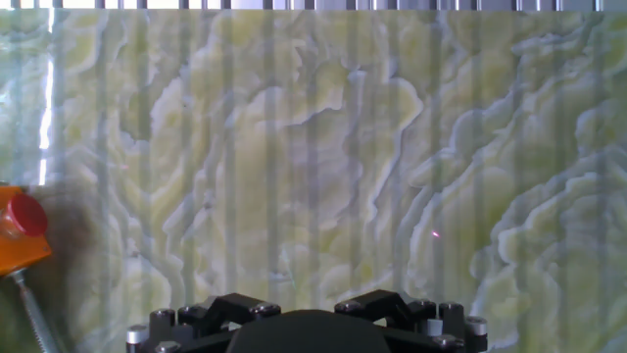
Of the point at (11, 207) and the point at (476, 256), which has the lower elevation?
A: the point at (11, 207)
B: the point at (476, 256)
B
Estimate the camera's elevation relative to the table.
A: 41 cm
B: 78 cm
A
